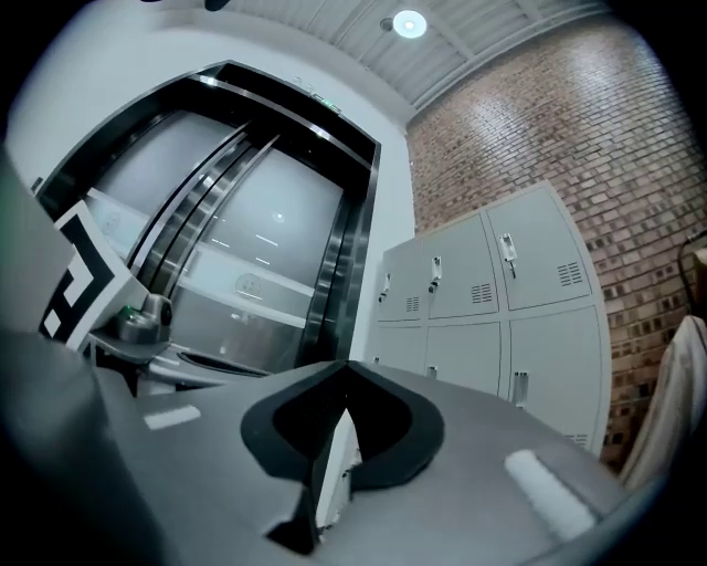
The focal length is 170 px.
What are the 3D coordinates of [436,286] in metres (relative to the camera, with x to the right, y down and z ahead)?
(0.350, 0.027, 0.647)

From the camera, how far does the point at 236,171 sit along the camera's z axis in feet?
2.680

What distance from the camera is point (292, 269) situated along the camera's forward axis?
0.938m

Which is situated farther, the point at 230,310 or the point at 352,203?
the point at 352,203

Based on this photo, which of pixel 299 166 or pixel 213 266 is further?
pixel 299 166

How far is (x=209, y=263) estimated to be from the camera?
68.2cm

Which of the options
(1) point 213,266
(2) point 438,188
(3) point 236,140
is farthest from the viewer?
(2) point 438,188

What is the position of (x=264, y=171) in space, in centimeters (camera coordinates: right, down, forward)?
(-61.2, -75.7, 96.4)

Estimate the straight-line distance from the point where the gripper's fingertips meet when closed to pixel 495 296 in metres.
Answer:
0.576

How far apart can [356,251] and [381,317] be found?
1.314 ft

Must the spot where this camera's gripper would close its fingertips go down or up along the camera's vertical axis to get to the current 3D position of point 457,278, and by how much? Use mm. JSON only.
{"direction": "up", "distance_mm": 62}

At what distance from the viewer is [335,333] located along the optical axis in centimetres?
80.9

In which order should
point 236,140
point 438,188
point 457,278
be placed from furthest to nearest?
point 438,188 > point 236,140 > point 457,278

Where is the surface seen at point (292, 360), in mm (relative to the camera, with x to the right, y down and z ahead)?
(-318, 426, 805)

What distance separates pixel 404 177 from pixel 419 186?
0.206 m

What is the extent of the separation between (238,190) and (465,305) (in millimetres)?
1315

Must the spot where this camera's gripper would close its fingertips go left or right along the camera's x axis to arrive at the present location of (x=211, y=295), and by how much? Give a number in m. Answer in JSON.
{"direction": "left", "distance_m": 0.669}

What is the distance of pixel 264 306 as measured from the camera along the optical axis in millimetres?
800

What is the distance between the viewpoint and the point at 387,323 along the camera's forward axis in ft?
2.605

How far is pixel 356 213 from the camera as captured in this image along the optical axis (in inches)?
45.84

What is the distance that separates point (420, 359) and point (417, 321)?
159 mm

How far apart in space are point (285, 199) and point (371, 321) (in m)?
0.952

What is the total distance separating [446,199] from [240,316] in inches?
68.26

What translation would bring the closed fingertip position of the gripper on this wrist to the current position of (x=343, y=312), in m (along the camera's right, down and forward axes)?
(-0.040, 0.107, 0.721)

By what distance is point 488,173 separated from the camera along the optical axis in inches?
38.17

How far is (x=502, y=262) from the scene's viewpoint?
1.490 feet

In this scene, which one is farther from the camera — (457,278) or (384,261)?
(384,261)
